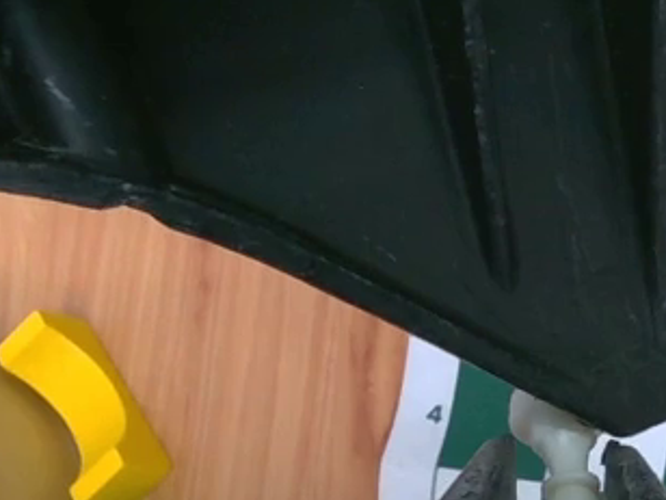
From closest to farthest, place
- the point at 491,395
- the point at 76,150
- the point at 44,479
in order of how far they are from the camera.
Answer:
the point at 76,150 < the point at 491,395 < the point at 44,479

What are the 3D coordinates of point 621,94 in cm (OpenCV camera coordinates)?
(3.5, -1.9, 11.2)

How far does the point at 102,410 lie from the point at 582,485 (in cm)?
27.5

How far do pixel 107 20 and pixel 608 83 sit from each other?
0.182ft

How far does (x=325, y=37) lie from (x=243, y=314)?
266mm

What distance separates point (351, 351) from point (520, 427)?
0.202 meters

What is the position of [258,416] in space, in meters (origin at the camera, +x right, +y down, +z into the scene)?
(-0.026, 0.060, 0.350)

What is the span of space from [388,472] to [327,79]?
0.744 feet

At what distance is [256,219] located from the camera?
105 mm

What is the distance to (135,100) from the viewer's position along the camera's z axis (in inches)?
3.90

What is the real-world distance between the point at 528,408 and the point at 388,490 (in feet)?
0.610

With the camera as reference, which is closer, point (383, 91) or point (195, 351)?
point (383, 91)

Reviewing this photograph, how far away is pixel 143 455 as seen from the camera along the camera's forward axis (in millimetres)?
356

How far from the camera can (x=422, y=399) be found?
0.315 metres

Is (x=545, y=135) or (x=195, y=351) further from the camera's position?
(x=195, y=351)

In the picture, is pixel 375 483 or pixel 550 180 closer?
pixel 550 180

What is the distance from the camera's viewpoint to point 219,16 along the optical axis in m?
0.102

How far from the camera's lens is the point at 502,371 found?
120 mm

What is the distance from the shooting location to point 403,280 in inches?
4.47

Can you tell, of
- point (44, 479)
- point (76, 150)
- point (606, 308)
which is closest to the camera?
point (76, 150)

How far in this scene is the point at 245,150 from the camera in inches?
4.17

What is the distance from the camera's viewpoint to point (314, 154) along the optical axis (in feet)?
0.353

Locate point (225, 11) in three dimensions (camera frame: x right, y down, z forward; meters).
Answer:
(-0.010, -0.024, 0.102)
